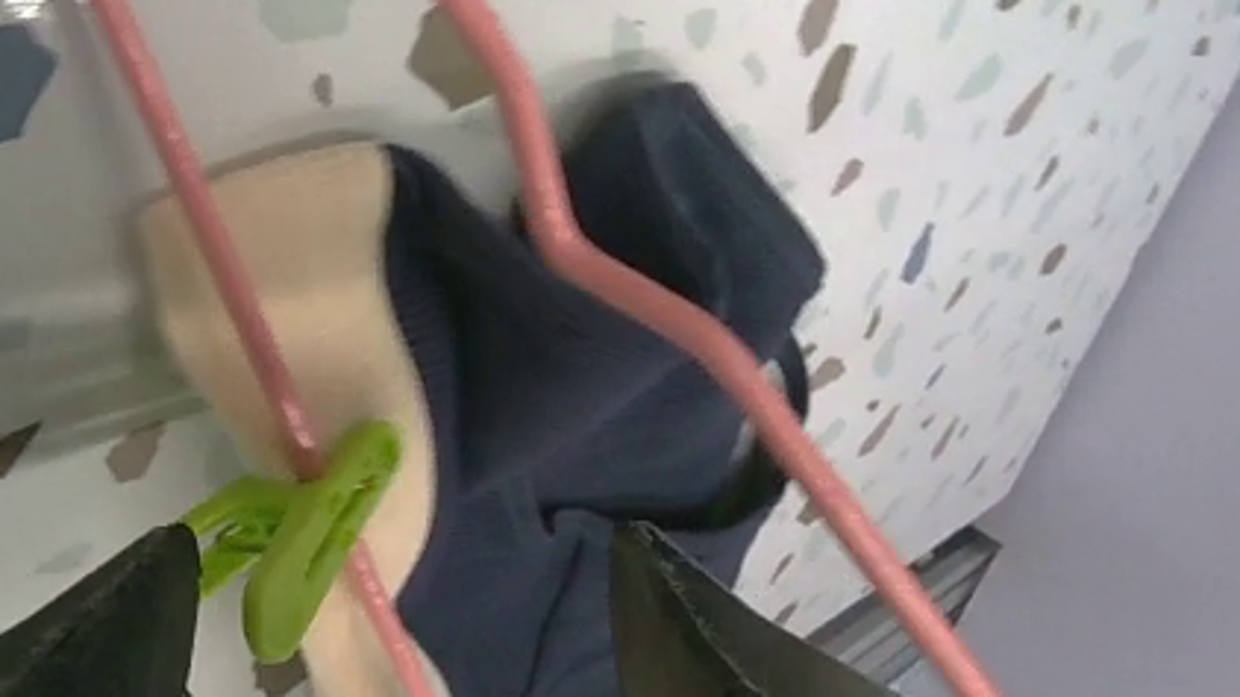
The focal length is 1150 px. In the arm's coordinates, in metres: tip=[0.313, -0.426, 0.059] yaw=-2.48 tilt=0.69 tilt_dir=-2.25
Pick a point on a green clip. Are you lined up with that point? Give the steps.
Green clip: at (295, 530)
Where the gripper would land if lowered vertically: (343, 476)
Gap right in the image ≈ -0.011 m
Gap up in the image ≈ 0.001 m
Image right, in the arm's axes = (cos(yaw), sin(yaw)) = (cos(-2.48), sin(-2.48)) = (-0.789, -0.614)
Image up, in the arm's axes = (-sin(yaw), cos(yaw)) = (0.614, -0.789)
Move = gap right × image right + gap up × image up = -0.011 × (-0.789, -0.614) + 0.001 × (0.614, -0.789) = (0.009, 0.006) m
Goal = tip + move = (0.313, -0.426) + (0.009, 0.006) = (0.322, -0.420) m
Distance to move = √(0.009² + 0.006²) = 0.011 m
Lined up (within 0.02 m)? 0.011 < 0.02, so yes
